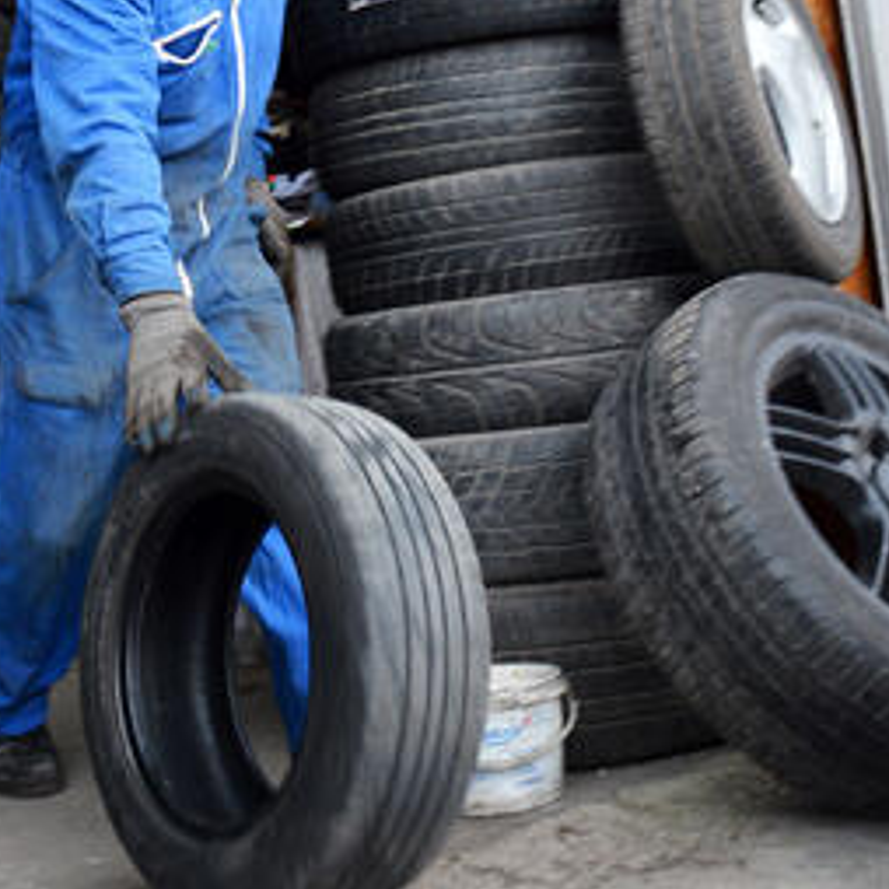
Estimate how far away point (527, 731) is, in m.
2.719
